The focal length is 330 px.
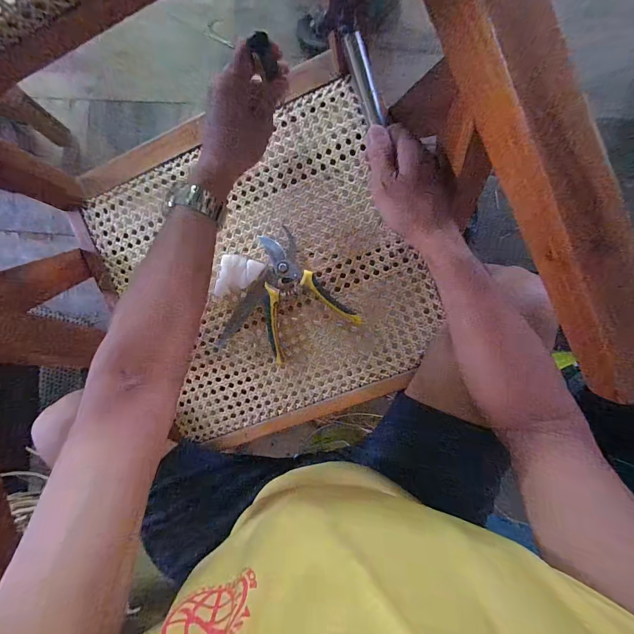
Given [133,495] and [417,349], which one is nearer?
[133,495]

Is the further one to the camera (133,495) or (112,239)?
(112,239)

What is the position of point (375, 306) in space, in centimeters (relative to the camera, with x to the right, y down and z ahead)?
(8.5, -1.5, 48.1)

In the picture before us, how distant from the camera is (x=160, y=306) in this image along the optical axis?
0.32 metres

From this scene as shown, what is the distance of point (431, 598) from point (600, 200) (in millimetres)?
264

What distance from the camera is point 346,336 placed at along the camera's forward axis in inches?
19.31

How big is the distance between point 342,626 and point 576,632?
126 millimetres

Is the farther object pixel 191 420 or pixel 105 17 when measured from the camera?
pixel 191 420

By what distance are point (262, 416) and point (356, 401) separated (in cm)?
15.0

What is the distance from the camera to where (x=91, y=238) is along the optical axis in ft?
1.68

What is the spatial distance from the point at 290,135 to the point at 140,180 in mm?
235

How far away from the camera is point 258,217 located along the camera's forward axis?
1.595 ft

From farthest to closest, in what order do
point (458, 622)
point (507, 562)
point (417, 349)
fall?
point (417, 349)
point (507, 562)
point (458, 622)

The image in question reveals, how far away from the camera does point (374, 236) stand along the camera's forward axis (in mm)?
470

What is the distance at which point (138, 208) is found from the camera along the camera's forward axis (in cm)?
50.3

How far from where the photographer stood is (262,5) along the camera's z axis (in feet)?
3.02

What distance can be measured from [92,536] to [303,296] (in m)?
0.35

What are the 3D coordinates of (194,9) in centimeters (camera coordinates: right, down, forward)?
(-34.6, -87.0, 93.4)

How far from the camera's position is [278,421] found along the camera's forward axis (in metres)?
0.52

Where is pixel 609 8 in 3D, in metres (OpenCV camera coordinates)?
(0.761, -0.802, 0.857)

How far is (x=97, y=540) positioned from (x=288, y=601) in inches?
5.04

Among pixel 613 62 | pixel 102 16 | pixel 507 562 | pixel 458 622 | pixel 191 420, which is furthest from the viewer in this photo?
pixel 613 62

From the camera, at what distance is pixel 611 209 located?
0.638 feet
